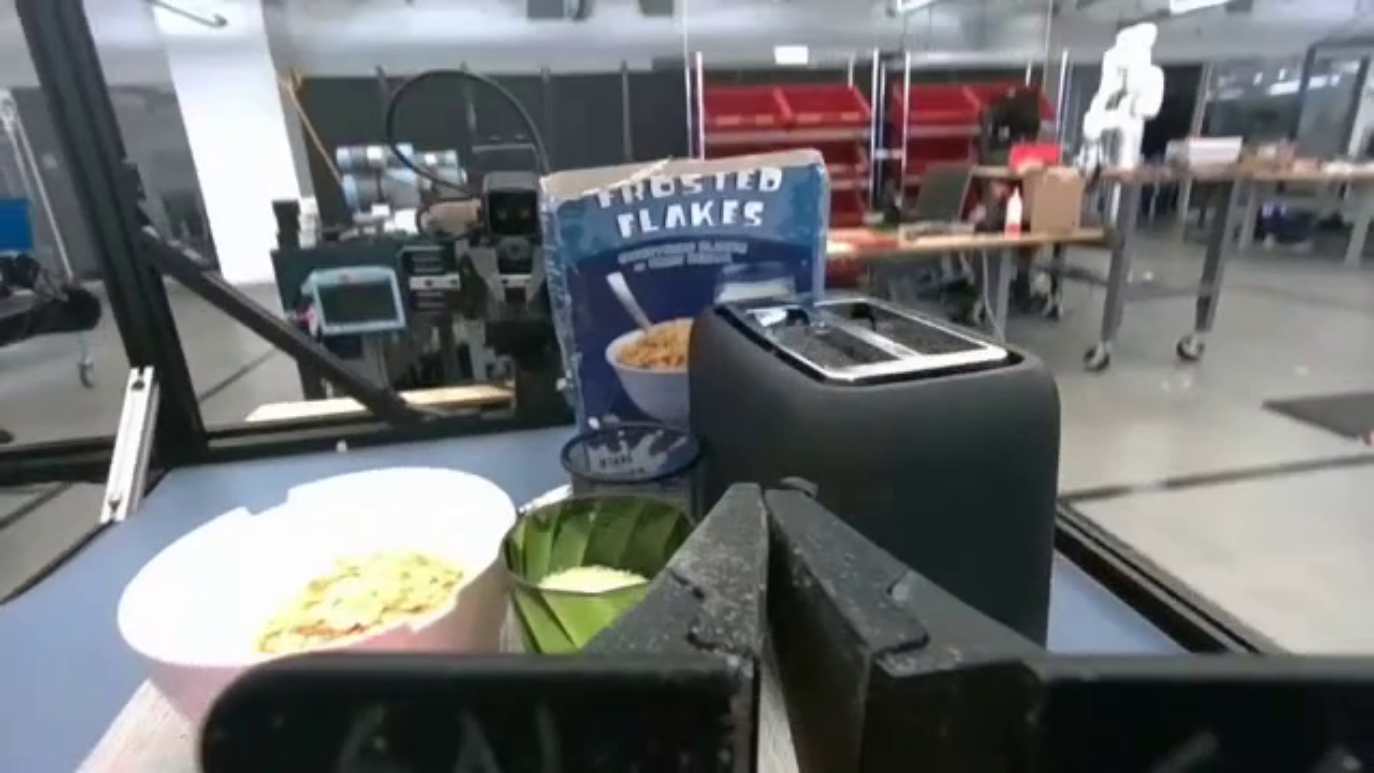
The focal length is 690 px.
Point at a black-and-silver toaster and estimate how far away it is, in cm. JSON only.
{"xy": [855, 398], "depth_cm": 28.5}
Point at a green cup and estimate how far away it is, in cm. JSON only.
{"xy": [623, 533], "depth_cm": 34.8}
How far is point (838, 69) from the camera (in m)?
4.432
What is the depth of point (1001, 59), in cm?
462.1
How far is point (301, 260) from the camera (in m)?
2.488
